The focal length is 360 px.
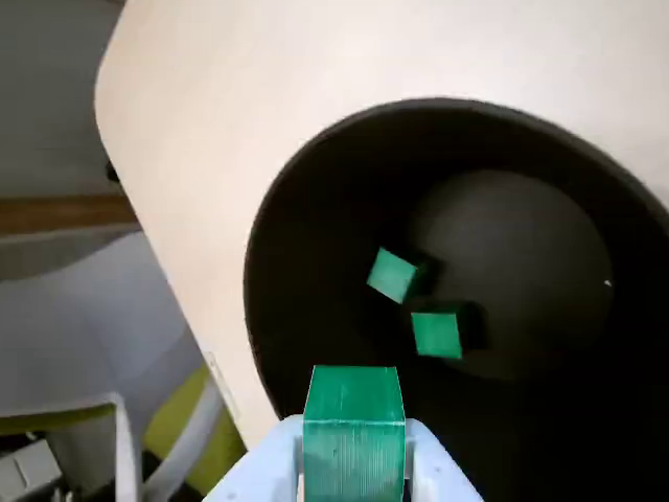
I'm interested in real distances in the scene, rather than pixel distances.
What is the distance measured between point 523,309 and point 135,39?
0.971 feet

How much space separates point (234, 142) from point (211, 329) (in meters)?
0.141

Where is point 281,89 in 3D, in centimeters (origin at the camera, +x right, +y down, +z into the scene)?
(-1.3, -9.9, 19.4)

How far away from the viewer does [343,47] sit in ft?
0.561

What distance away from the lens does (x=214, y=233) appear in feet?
0.827

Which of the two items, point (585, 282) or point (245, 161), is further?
point (245, 161)

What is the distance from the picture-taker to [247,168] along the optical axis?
0.220m

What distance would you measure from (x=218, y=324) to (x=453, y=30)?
0.225 meters

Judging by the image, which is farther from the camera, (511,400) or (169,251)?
(169,251)

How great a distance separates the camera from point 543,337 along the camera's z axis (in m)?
0.156

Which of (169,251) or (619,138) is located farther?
(169,251)

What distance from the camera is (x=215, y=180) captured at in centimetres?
23.7

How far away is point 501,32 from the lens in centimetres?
13.6

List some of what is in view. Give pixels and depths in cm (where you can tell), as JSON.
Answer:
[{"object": "pot", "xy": [314, 209]}, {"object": "cube", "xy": [353, 427], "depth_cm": 8.0}]

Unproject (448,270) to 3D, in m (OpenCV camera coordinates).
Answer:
(0.068, -0.002, 0.172)

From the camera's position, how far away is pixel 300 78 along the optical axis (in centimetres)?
18.6

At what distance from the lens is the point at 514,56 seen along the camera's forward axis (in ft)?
0.443

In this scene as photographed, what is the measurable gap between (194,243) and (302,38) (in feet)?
0.493
